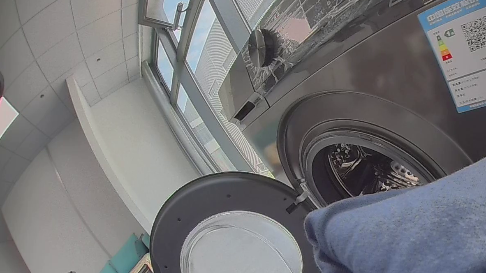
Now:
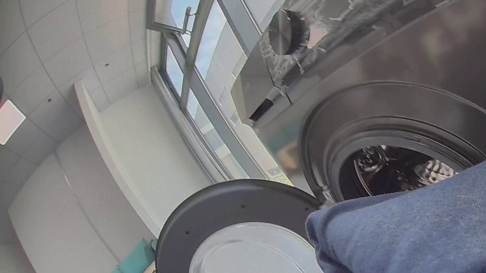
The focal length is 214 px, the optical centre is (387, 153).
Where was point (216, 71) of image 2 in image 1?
[206, 65]
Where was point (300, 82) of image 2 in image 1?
[276, 88]
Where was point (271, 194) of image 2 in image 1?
[254, 186]
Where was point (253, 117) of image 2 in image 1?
[238, 117]
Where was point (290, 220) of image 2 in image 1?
[271, 209]
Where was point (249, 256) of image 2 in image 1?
[234, 240]
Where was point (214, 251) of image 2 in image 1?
[203, 236]
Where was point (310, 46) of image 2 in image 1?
[281, 60]
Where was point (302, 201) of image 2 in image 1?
[281, 192]
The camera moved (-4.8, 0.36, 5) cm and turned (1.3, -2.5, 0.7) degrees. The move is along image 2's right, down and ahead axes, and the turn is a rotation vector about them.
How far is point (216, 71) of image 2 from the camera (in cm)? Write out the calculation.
Match in image 1: (206, 65)
Lens distortion: too large to triangulate
Depth by eye ≈ 176.1 cm
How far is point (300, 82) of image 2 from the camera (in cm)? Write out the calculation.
Match in image 1: (276, 88)
Lens distortion: too large to triangulate
Depth by eye ≈ 28.6 cm
